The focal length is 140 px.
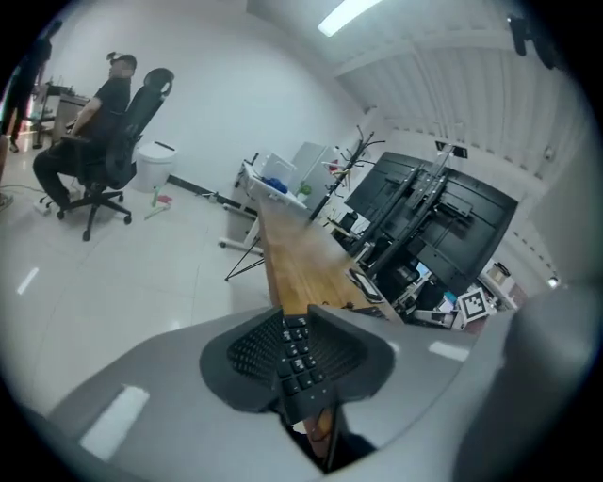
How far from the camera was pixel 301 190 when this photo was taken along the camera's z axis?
1326mm

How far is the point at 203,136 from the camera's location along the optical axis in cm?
133.0

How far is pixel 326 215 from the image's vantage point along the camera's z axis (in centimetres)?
233.3

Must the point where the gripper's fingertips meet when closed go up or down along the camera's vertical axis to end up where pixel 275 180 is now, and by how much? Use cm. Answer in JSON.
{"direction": "up", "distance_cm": 55.0}

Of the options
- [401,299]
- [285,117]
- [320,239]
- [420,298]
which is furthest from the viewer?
[401,299]

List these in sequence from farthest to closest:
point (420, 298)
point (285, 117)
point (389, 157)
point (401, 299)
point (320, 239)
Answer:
point (401, 299)
point (285, 117)
point (420, 298)
point (389, 157)
point (320, 239)

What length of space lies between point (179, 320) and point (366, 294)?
910 mm

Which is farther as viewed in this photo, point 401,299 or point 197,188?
point 401,299

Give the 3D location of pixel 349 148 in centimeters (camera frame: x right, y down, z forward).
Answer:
(85.6, -151.8, 202.7)

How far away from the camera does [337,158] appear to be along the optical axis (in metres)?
1.638

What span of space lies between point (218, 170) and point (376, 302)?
2.135 m

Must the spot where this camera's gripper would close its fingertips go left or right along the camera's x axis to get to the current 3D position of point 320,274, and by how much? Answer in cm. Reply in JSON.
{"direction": "right", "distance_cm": 6.1}

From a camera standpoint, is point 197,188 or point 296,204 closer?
point 296,204

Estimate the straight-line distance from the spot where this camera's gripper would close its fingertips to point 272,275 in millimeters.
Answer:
179

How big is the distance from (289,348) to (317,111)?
8.117ft

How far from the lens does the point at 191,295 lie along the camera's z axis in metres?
0.726

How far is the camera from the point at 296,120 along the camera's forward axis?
1601mm

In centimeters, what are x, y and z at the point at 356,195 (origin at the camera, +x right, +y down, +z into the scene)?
(53.9, -40.6, 120.0)

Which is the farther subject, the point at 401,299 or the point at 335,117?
the point at 401,299

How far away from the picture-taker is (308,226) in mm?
809

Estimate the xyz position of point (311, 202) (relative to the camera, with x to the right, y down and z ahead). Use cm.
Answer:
(18.8, -49.3, 183.4)

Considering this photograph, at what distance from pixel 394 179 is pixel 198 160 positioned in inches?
84.22

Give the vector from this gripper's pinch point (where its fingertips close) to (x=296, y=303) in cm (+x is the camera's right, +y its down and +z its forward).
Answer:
(-0.9, 6.2, 13.4)

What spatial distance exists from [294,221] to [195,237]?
38.91 inches

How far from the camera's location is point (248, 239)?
4.476ft

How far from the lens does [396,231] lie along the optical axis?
2.651ft

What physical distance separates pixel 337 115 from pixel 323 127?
33.3 centimetres
